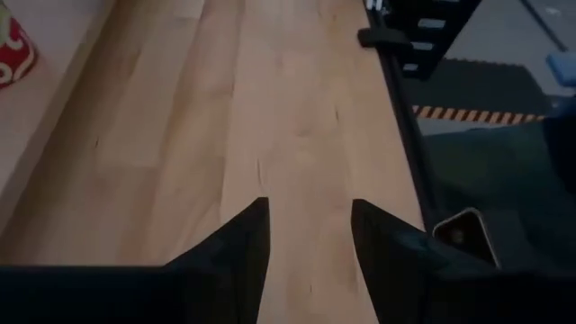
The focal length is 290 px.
Q1. the depth at the point at (129,99)? Reply in plain English.
A1. Approximately 24.9 centimetres.

Q2. Depth reading at the point at (39,145)? Reply in plain English.
A2. The depth is 17.5 centimetres.

Q3. In this picture, how far from the camera is the point at (264,233)? Reply in plain English.
A3. 8.7 centimetres.

